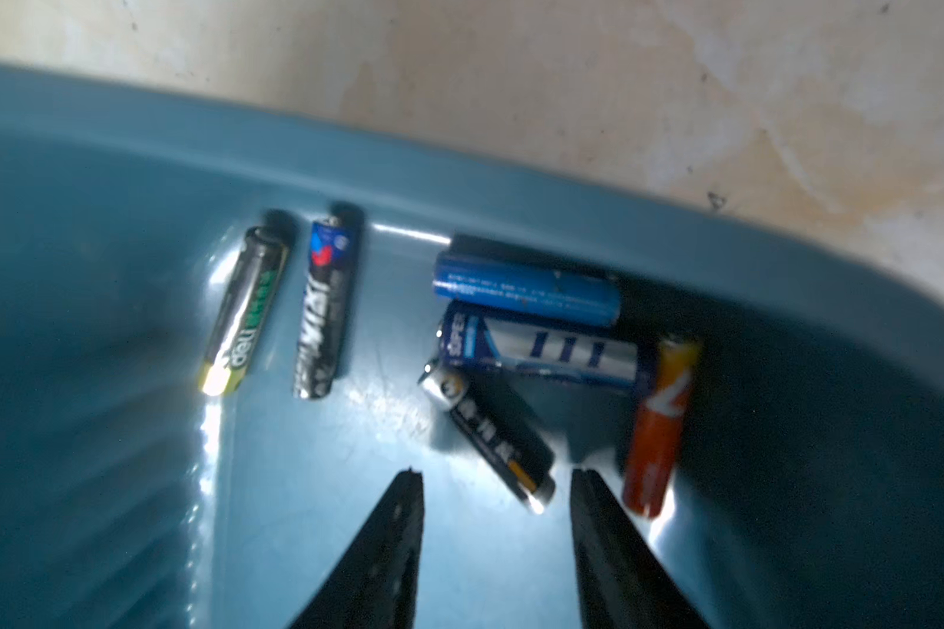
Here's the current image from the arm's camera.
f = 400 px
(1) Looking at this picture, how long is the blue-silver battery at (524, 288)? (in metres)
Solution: around 0.041 m
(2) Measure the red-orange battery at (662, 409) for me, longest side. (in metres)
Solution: around 0.042 m
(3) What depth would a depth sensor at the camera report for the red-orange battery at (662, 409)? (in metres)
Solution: around 0.090 m
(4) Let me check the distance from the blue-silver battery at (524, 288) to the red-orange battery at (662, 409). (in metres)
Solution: around 0.041 m
